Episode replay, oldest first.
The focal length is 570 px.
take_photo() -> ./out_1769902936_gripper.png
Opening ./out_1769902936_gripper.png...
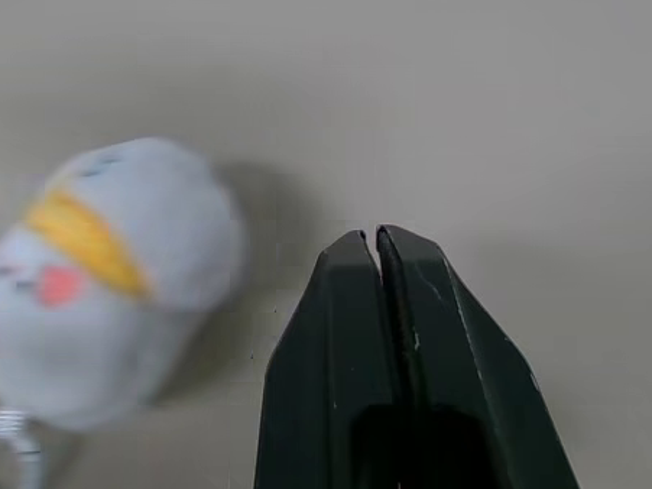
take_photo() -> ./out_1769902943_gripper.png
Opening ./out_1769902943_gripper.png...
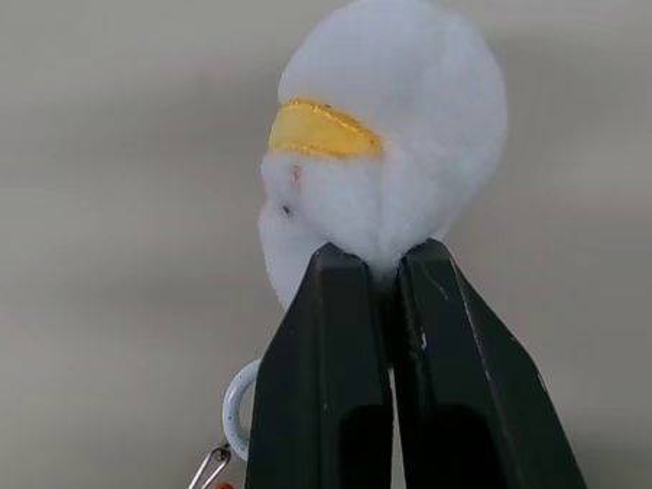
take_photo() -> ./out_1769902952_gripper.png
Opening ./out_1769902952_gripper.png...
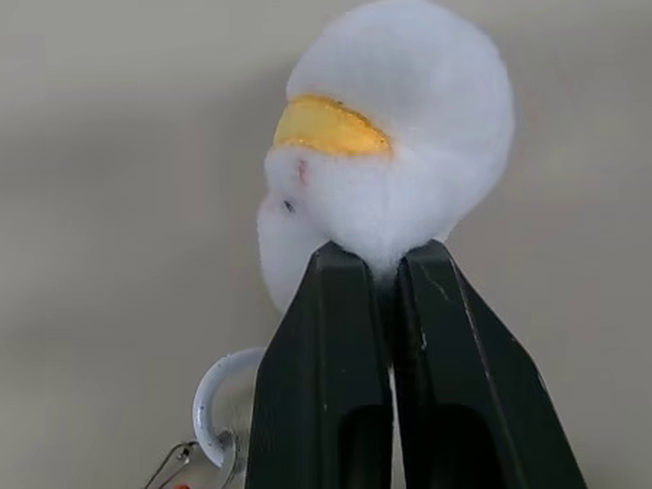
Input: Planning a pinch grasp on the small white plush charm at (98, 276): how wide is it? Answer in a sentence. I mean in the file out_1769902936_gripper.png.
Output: Edge to edge, the small white plush charm at (98, 276) spans 49 millimeters.
